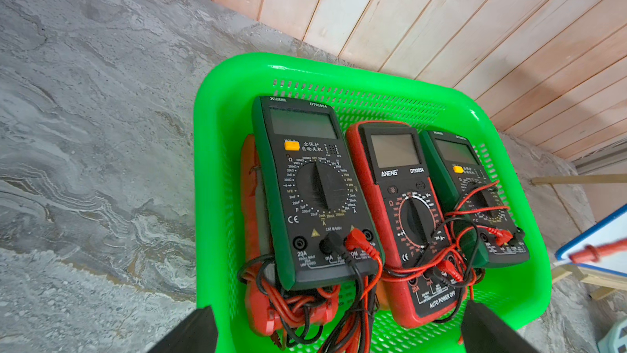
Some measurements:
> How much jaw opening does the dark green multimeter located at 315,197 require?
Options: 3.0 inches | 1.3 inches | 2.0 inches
3.0 inches
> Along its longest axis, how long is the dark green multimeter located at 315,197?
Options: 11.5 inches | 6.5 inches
6.5 inches
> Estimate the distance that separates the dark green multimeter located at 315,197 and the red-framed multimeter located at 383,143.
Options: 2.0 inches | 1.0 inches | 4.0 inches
4.0 inches
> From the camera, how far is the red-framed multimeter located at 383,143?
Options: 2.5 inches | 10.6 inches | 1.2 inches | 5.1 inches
10.6 inches
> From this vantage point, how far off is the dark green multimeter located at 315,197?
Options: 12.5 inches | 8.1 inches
8.1 inches
